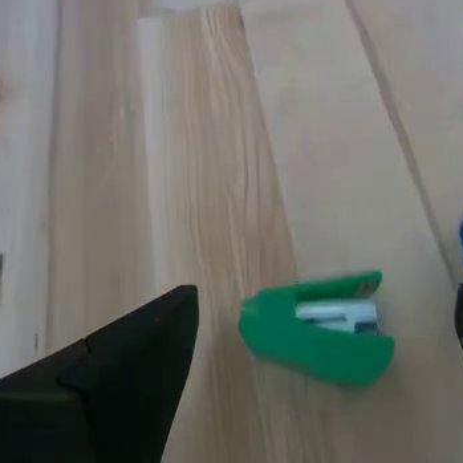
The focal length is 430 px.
Operator: Does the green stapler appear somewhere other than right of the photo's centre?
Robot: no
Operator: Would turning the camera to the left make the green stapler drift toward the edge of the frame?
Robot: yes
